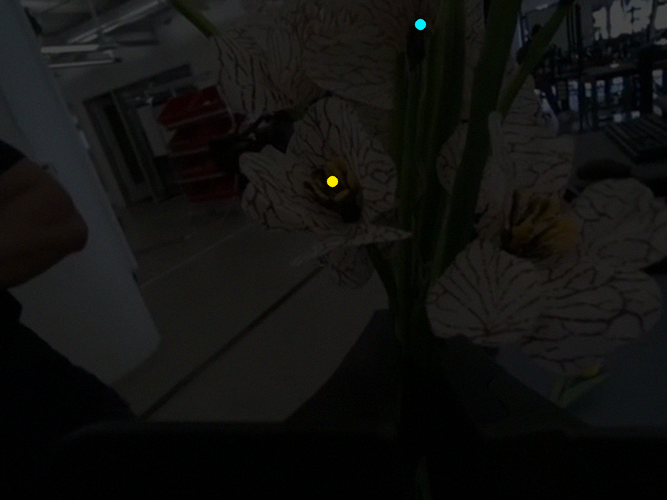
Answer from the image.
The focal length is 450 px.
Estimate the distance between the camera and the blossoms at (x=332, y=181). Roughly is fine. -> about 0.1 meters
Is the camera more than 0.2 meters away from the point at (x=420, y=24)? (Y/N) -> N
